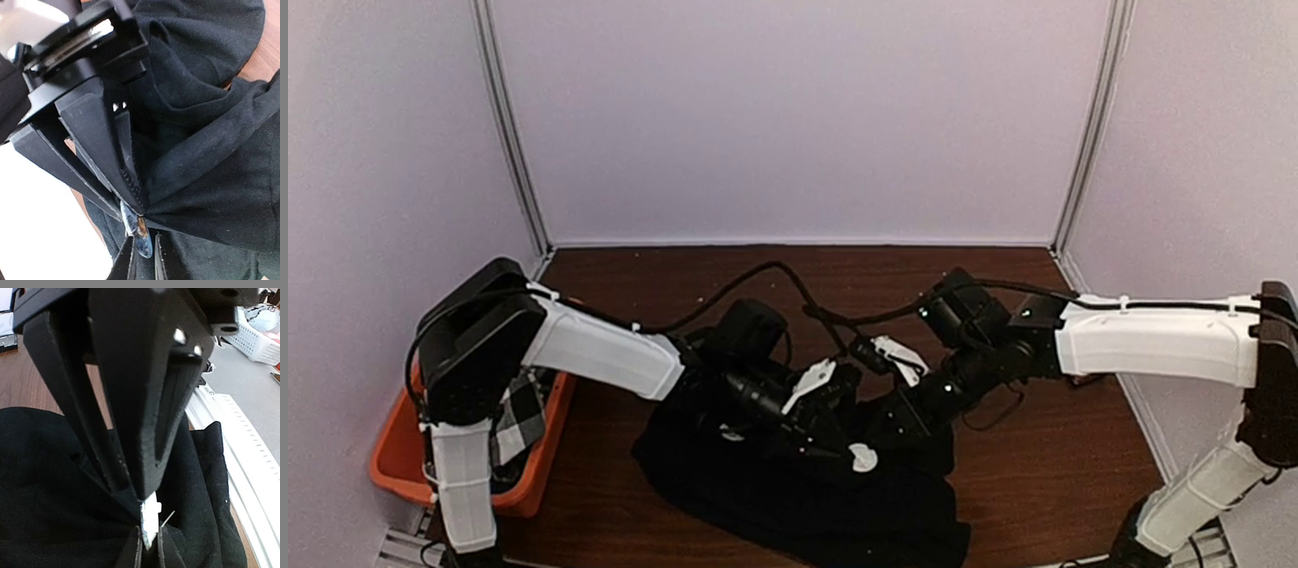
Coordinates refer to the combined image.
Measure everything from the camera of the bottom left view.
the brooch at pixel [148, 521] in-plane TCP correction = 0.1 centimeters left / 1.6 centimeters up
